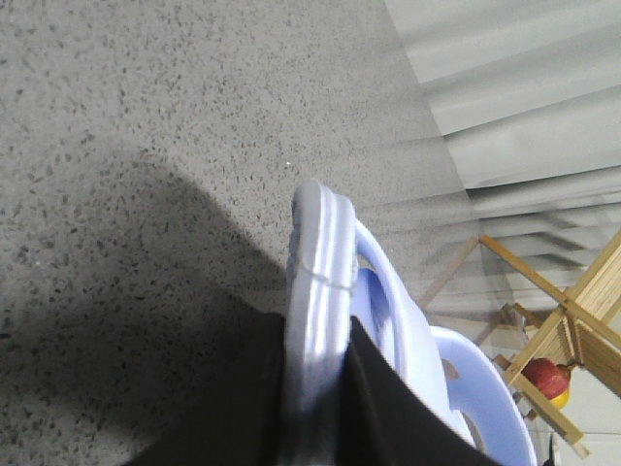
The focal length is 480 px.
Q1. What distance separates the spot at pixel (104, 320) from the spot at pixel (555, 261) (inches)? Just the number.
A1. 48.8

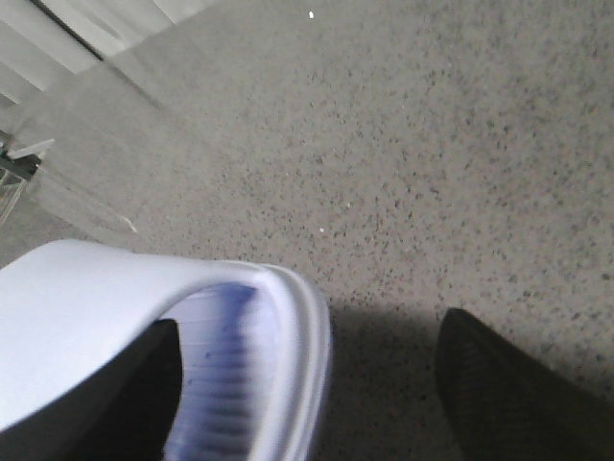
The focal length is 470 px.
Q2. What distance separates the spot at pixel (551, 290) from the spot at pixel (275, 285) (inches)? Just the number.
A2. 5.2

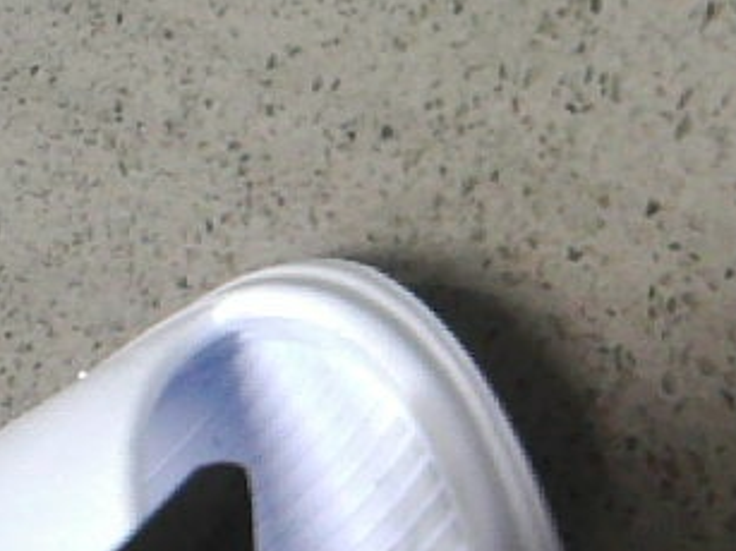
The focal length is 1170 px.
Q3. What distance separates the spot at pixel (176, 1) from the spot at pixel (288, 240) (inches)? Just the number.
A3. 2.7

